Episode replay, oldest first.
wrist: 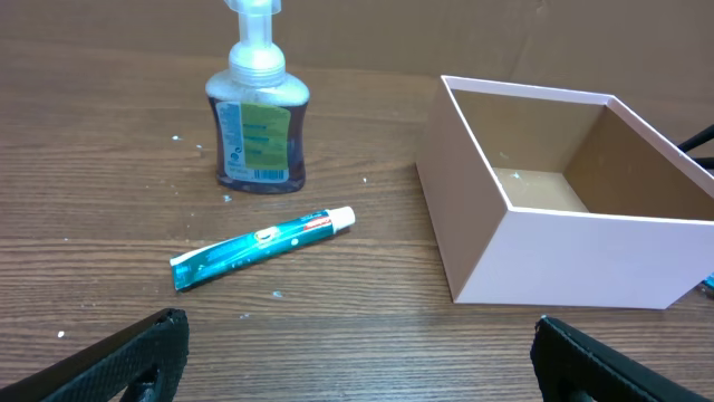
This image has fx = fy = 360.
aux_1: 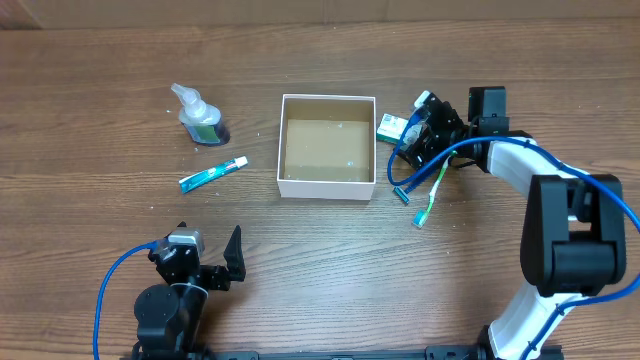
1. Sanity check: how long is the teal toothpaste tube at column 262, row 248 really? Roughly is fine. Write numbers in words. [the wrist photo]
one hundred forty-six millimetres
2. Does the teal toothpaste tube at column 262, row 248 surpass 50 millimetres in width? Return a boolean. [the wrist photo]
false
